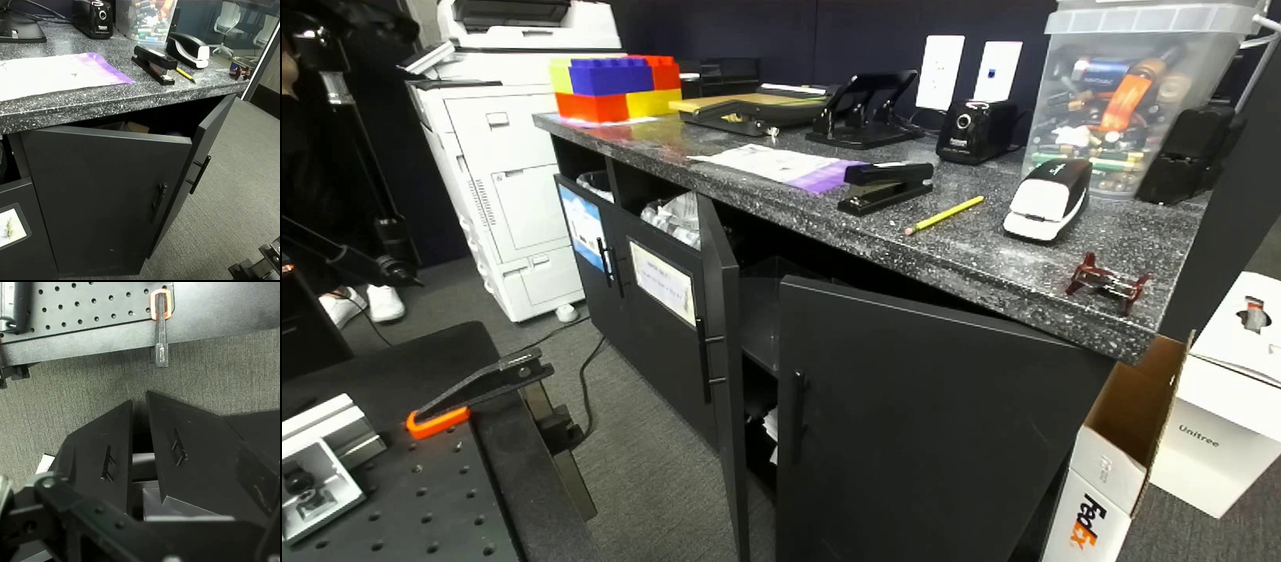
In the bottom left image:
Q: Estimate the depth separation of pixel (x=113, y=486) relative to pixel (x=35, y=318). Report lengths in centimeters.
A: 14.0 cm.
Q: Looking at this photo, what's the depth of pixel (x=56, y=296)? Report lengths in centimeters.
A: 44.1 cm.
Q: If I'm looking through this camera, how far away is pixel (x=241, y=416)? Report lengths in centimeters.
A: 118.5 cm.
